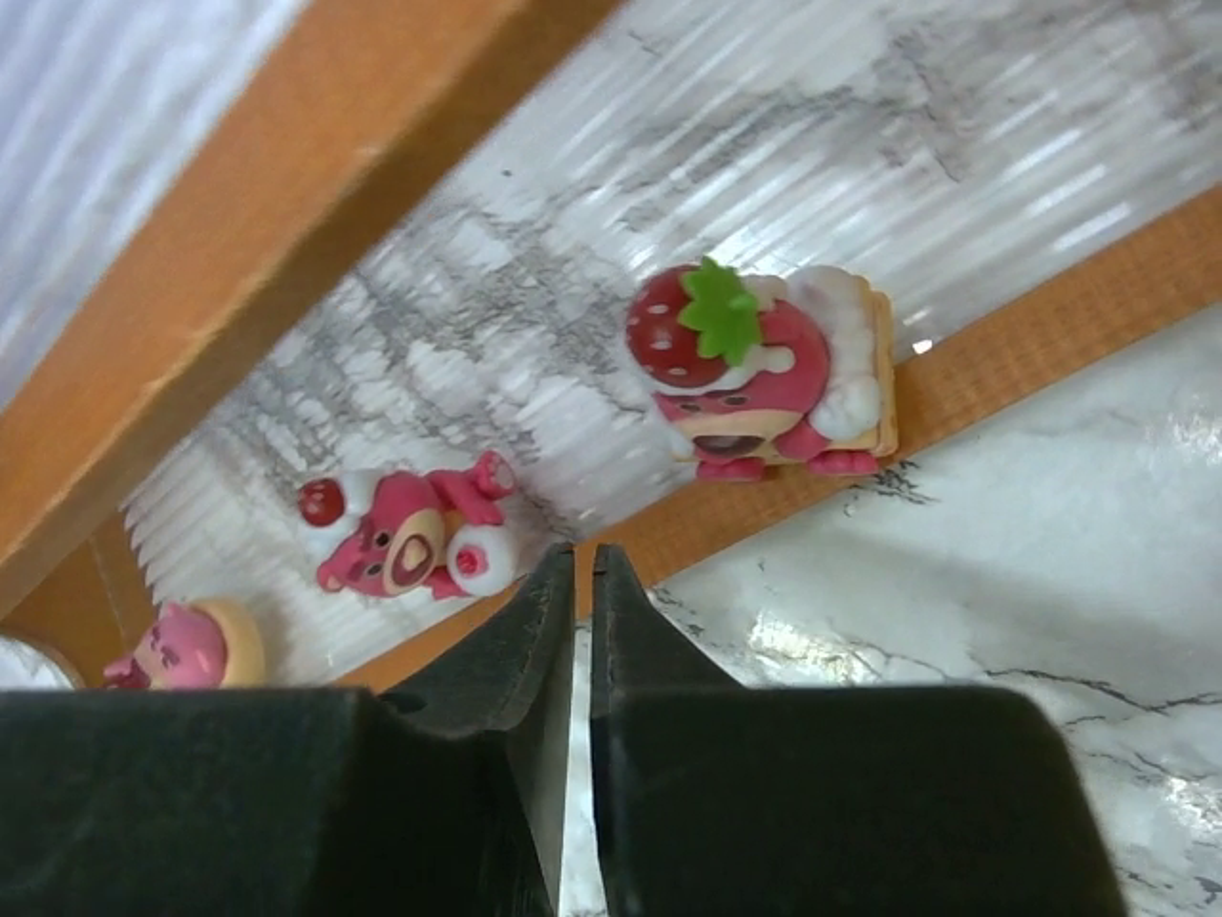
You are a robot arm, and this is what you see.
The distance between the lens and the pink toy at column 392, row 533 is 200 mm.
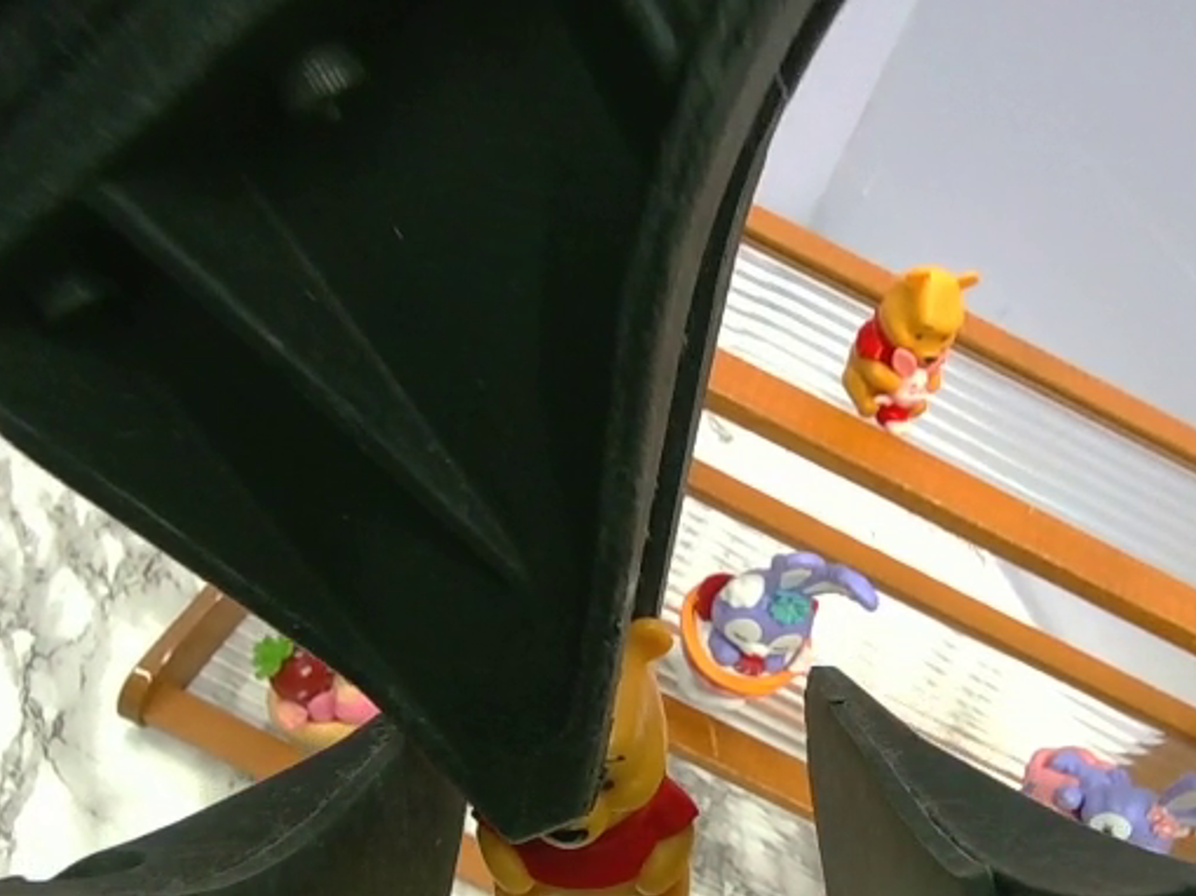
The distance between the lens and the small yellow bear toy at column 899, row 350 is 276 mm.
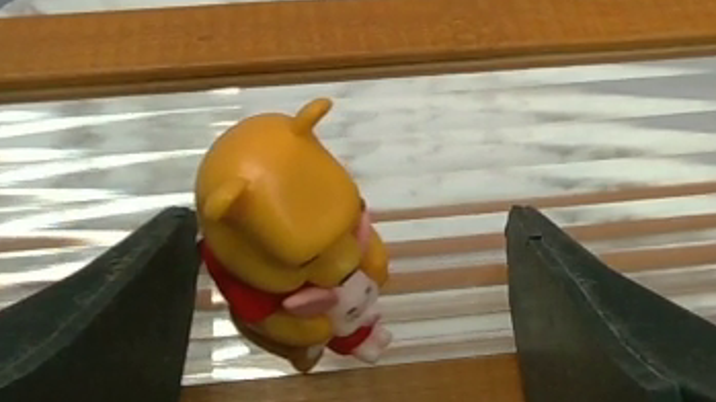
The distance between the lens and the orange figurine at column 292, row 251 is 112 mm.
